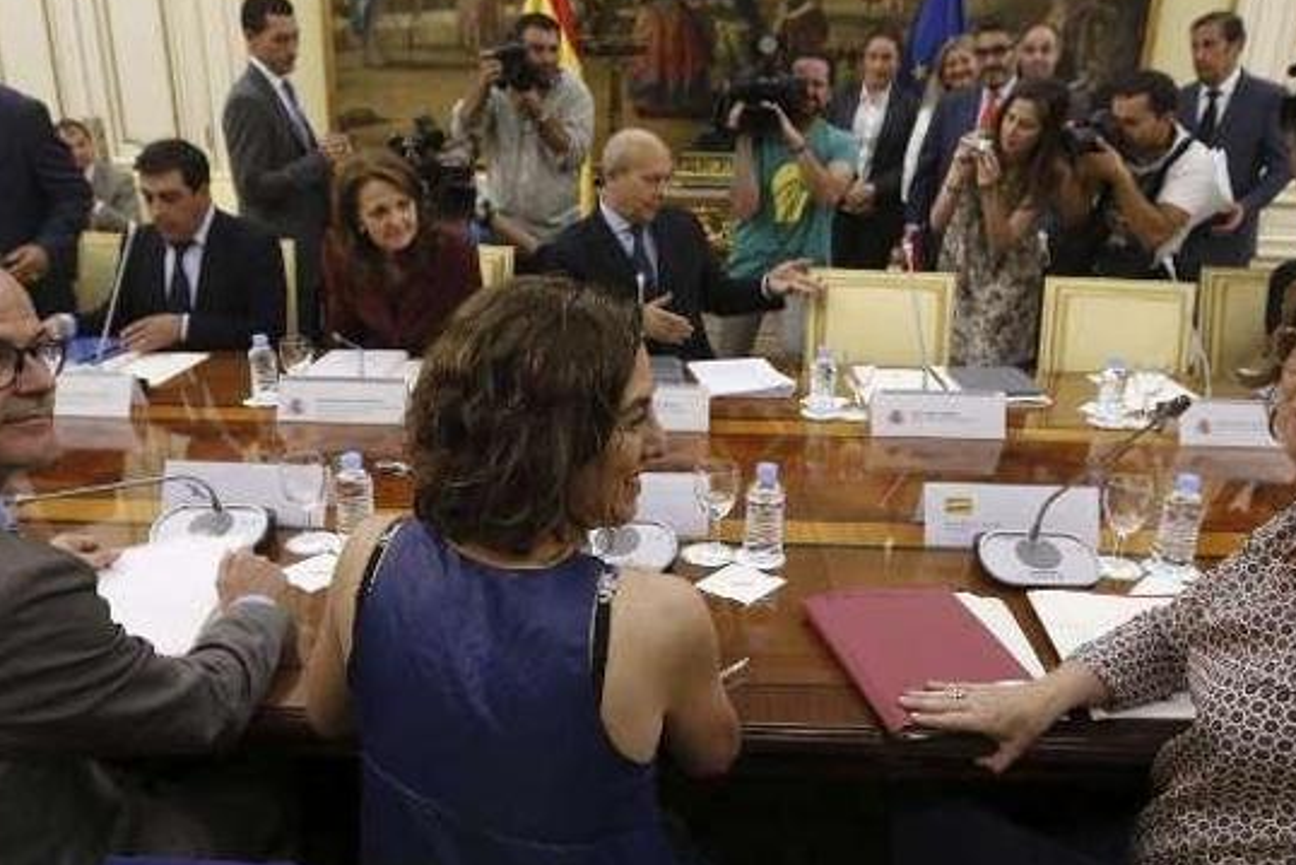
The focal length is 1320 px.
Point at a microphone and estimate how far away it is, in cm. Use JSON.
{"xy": [179, 514], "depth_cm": 199.6}
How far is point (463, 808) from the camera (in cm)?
133.4
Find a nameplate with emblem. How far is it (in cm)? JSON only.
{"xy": [938, 415], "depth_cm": 244.8}
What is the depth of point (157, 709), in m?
1.413
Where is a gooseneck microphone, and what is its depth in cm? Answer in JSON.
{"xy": [1051, 545], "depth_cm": 191.4}
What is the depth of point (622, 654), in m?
1.269
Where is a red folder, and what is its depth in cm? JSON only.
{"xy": [906, 644], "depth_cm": 165.1}
